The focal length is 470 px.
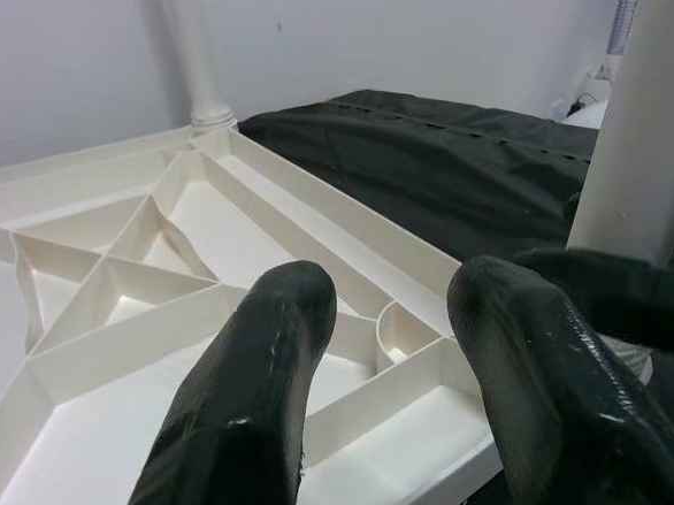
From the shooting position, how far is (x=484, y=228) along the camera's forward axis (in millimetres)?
349

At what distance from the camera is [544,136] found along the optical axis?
51.0 cm

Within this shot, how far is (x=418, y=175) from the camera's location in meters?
0.441

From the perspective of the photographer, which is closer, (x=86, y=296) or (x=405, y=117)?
(x=86, y=296)

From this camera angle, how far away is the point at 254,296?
79 millimetres

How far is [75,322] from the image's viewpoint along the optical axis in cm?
25.5

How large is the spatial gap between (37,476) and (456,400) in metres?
0.173

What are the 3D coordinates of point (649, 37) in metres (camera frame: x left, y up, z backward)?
(-0.103, 0.071, -0.153)

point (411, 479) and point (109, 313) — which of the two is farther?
point (109, 313)

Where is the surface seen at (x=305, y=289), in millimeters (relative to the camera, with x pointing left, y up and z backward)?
(6, -7, -87)

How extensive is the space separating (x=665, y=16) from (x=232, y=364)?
171 mm

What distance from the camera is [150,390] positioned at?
22.5cm

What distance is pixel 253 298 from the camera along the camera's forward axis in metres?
0.078

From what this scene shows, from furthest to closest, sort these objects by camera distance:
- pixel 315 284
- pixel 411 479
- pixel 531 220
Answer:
pixel 531 220 > pixel 411 479 > pixel 315 284

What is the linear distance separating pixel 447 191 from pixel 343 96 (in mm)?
389

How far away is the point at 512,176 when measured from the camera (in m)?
0.423

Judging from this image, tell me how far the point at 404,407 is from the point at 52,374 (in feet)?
0.531

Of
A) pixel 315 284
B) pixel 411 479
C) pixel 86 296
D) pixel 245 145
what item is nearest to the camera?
pixel 315 284

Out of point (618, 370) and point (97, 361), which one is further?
point (97, 361)

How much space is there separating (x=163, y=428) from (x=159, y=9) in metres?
0.585

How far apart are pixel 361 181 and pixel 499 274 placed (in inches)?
14.15

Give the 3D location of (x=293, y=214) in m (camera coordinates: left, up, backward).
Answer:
(0.034, 0.030, -0.376)

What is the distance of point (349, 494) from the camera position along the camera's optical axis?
0.175 metres
